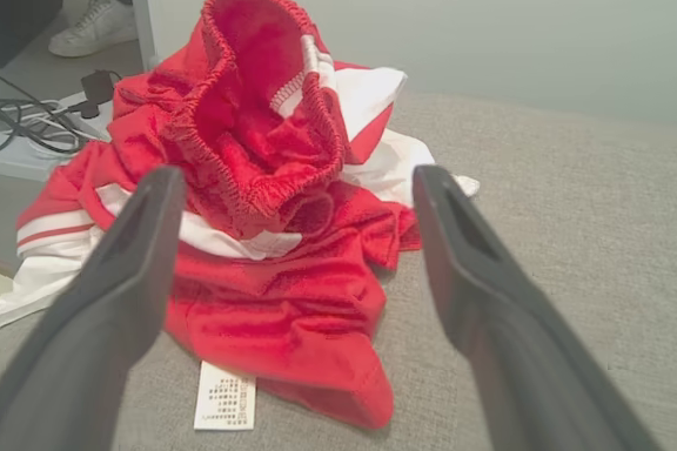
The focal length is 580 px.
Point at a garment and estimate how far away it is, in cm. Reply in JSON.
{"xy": [252, 112], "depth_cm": 30.8}
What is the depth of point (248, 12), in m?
0.278
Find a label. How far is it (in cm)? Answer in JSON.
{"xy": [226, 390], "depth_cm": 24.9}
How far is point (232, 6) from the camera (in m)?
0.275
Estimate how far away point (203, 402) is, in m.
0.245
